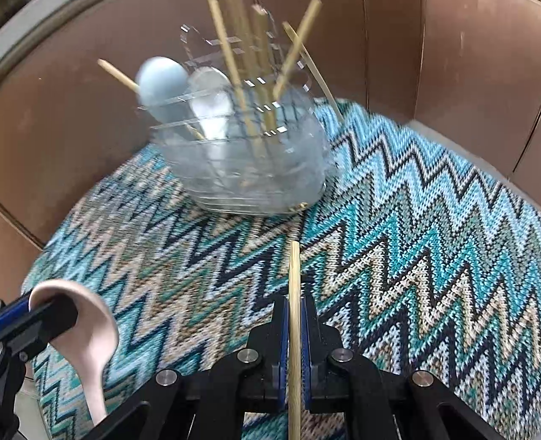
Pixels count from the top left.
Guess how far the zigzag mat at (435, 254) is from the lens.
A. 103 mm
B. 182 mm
B
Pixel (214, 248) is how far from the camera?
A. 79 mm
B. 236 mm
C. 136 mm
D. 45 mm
B
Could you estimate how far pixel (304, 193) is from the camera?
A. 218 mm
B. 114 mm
A
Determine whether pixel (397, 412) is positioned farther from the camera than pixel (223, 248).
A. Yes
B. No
B
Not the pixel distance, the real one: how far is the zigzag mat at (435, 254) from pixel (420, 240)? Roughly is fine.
19 mm
